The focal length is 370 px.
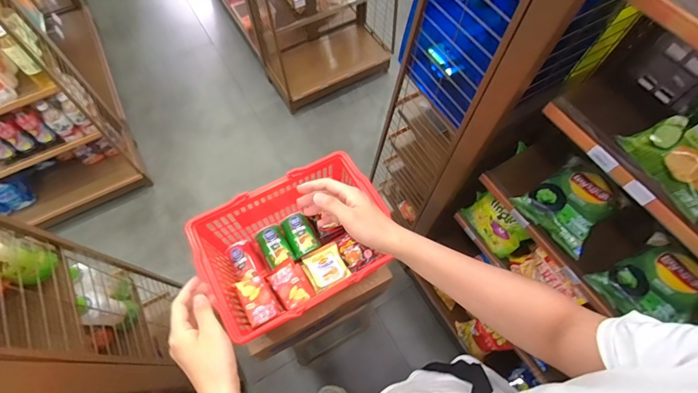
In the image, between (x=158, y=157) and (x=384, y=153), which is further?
(x=158, y=157)

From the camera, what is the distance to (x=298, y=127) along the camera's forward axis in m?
2.050

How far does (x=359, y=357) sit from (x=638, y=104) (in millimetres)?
1295

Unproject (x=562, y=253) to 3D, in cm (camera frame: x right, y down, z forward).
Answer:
(44.5, 11.9, 77.1)

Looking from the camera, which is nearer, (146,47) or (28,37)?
(28,37)

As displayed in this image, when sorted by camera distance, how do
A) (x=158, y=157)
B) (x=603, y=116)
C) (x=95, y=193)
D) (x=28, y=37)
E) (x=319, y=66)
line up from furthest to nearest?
(x=319, y=66), (x=158, y=157), (x=95, y=193), (x=28, y=37), (x=603, y=116)

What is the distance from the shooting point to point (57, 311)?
57.6cm

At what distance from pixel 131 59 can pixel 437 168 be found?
7.021 feet

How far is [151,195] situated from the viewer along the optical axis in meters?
1.828

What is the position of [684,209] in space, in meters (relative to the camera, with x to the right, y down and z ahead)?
(0.536, 0.021, 0.592)

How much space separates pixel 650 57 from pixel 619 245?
388 mm

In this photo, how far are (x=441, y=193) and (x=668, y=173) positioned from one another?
46.0 cm

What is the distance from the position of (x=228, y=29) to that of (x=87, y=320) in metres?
2.152

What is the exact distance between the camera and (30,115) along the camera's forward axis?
4.338ft

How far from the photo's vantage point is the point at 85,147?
1.624 metres

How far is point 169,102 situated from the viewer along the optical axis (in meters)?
2.064

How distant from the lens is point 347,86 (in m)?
2.143

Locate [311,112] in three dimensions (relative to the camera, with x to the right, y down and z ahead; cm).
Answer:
(-21.6, -47.7, 211.3)

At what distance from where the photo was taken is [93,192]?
5.638 feet

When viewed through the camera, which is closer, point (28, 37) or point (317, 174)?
point (317, 174)

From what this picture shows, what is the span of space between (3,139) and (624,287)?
191.3cm

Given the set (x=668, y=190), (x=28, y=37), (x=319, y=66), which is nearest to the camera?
(x=668, y=190)

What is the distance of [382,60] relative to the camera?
2173 millimetres
